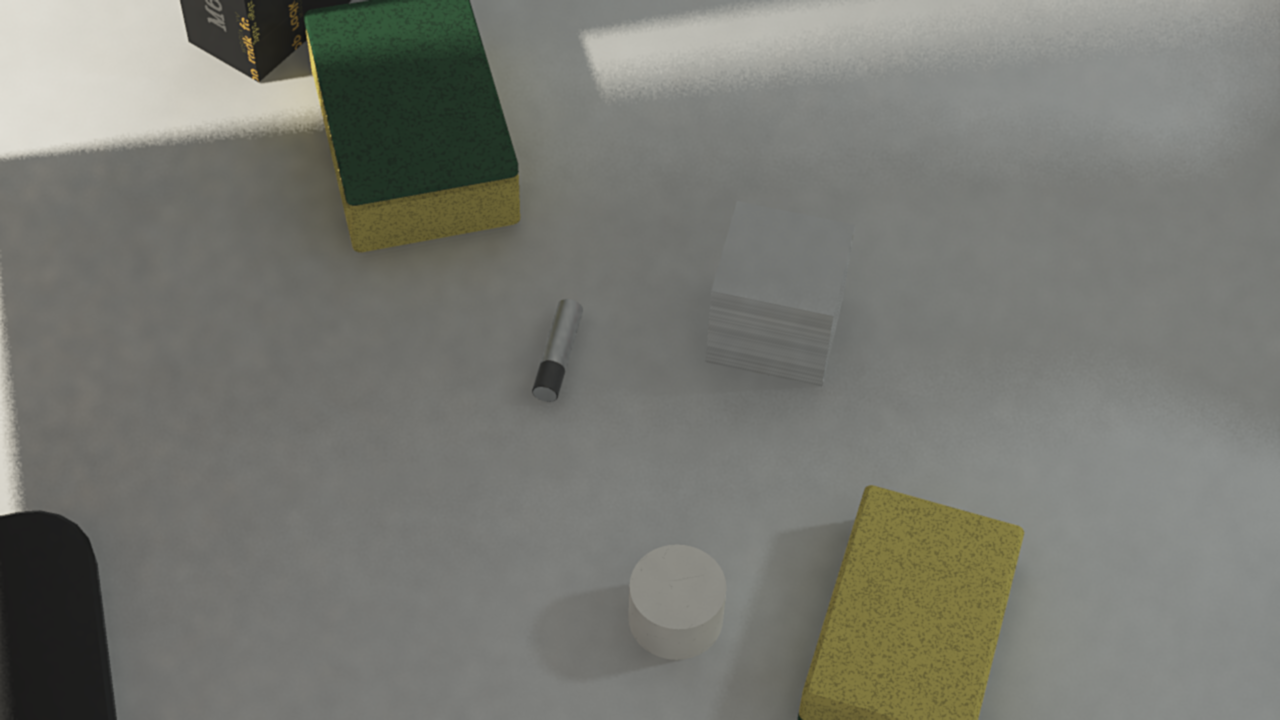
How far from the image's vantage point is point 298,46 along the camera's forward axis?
0.933 m

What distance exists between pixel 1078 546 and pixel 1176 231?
0.165 m

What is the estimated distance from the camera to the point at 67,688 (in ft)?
2.422

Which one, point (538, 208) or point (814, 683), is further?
point (538, 208)

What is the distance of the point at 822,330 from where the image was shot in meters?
0.805

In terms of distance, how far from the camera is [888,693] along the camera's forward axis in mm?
728

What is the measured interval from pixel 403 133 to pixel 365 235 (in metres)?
0.044

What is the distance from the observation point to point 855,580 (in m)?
0.754

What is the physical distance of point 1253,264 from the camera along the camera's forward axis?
0.875m

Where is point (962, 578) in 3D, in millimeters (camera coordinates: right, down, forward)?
(115, 78, 755)

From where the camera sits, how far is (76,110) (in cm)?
91.0

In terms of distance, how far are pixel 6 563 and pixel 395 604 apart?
14.1 centimetres

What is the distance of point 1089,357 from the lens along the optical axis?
2.773ft

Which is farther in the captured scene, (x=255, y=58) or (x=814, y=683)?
(x=255, y=58)

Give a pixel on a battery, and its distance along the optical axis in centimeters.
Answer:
(557, 350), 82.8 centimeters

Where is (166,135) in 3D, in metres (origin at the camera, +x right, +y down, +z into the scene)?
(-0.202, -0.096, 0.903)

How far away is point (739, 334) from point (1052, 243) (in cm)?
15.1

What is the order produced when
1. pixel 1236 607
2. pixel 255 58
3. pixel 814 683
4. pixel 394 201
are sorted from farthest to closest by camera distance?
pixel 255 58
pixel 394 201
pixel 1236 607
pixel 814 683
